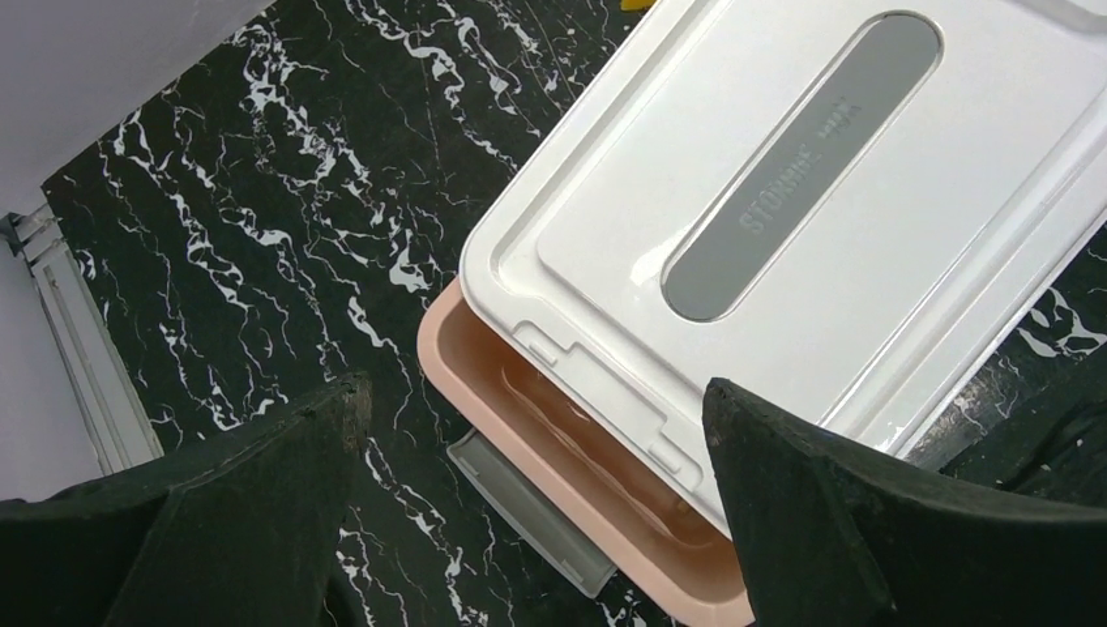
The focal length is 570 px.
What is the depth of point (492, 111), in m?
0.494
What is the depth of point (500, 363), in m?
0.382
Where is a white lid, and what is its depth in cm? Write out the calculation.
Location: (851, 143)
Edge pixels: (634, 32), (997, 343)
Size in pixels = √((997 - 634)² + (343 - 32)²) = 478 px
True size ≈ 21.5 cm
Distance = focal length × true size / size in pixels = 570 × 21.5 / 478 = 25.6 cm
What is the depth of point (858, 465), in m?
0.086
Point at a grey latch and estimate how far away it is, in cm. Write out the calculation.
Location: (531, 515)
Edge pixels: (458, 443), (603, 584)
Size in pixels = √((603 - 458)² + (584 - 443)²) = 202 px
True size ≈ 9.9 cm
Distance = focal length × true size / size in pixels = 570 × 9.9 / 202 = 27.9 cm
